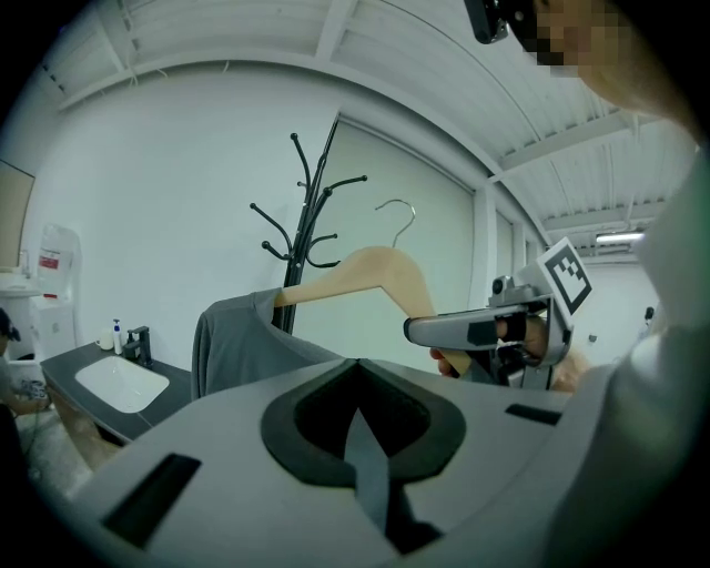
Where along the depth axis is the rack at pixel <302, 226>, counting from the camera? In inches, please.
about 19.3 in
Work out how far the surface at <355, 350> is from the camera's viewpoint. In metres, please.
about 1.047 m
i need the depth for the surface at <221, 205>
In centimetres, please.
about 65.4 cm
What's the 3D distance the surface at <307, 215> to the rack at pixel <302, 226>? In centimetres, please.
about 4.0 cm
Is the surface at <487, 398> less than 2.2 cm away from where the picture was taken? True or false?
false
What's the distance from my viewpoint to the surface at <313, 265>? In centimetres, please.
about 51.1 cm
